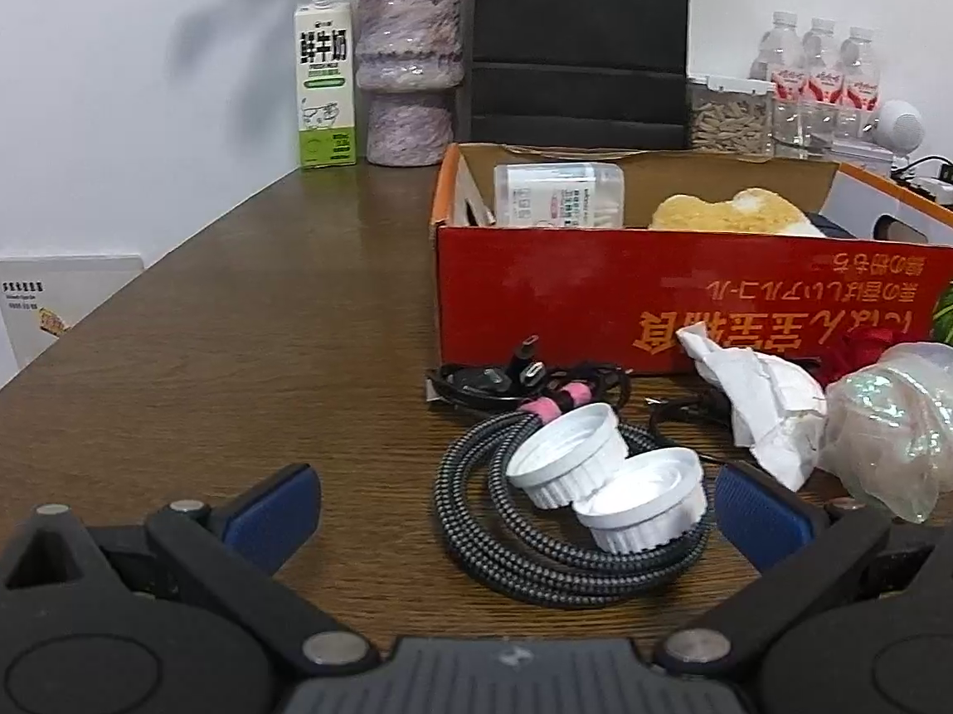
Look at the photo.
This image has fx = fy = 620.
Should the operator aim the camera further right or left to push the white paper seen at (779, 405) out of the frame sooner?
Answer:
left
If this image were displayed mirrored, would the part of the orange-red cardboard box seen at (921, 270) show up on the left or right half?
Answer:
left
